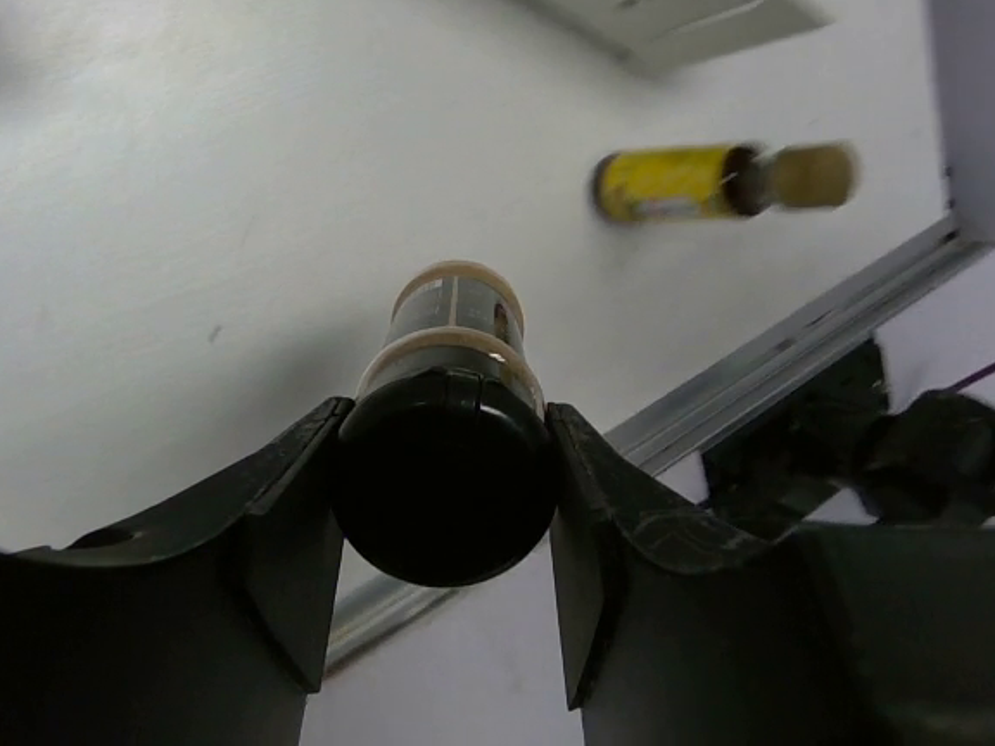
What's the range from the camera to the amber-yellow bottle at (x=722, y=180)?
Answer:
That's 32.5 centimetres.
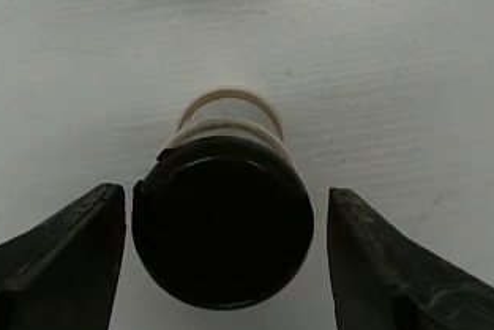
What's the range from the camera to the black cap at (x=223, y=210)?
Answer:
That's 13.6 centimetres.
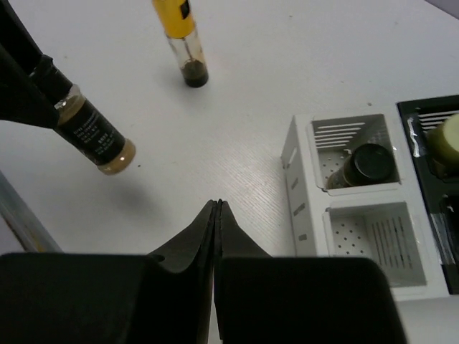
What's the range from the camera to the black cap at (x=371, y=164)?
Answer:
That's 27.2 centimetres.
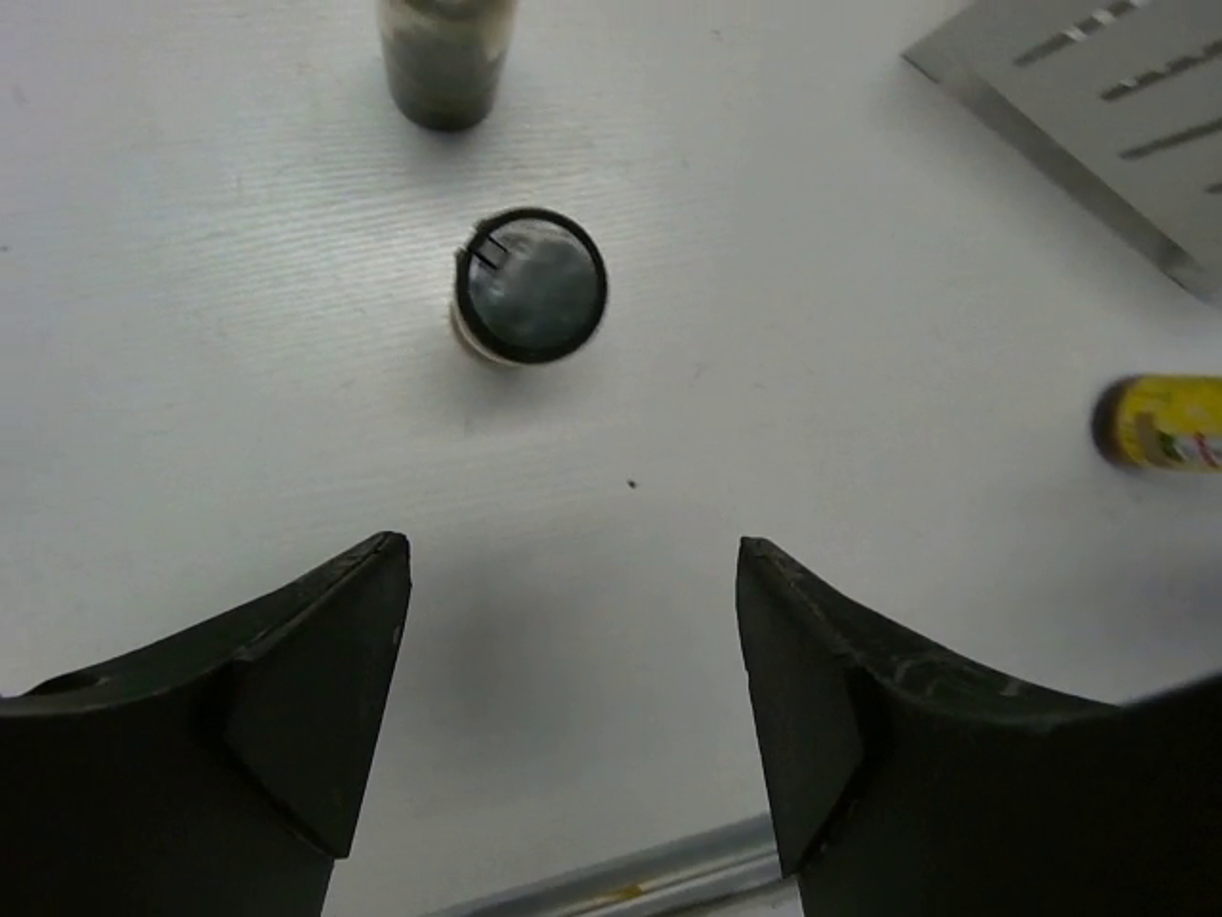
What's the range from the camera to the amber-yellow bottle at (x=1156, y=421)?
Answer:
That's 32.9 centimetres.
